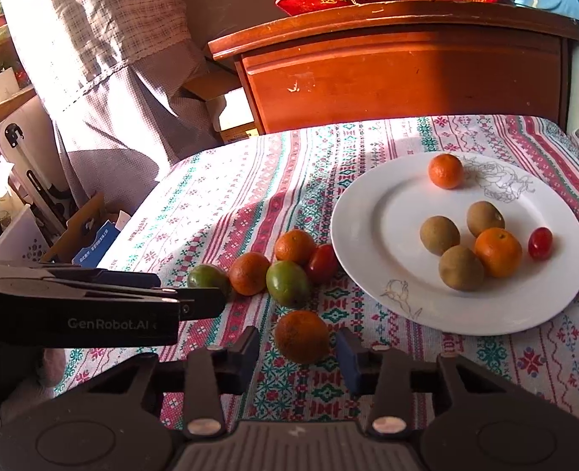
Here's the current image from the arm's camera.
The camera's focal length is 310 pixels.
In this photo, of the white plate at [413, 286] and point [483, 95], the one closer to the camera is the white plate at [413, 286].
Going straight from the white plate at [413, 286] to point [50, 138] covers 33 in.
Seen from the camera, point [293, 121] lies at a depth of 17 in.
